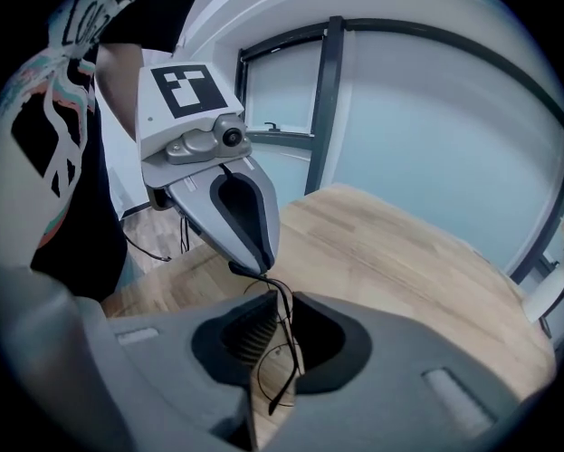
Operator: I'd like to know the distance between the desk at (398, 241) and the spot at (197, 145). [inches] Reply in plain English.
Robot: Close to 14.9 in.
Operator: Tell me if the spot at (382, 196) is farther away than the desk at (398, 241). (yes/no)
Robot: Yes
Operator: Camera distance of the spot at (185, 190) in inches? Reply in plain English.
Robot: Somewhere near 3.6 in.
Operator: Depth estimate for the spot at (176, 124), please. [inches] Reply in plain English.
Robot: About 2.6 in from the camera.
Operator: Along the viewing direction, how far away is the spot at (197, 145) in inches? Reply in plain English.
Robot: Approximately 3.5 in.
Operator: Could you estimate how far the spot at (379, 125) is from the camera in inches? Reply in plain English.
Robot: Somewhere near 22.7 in.
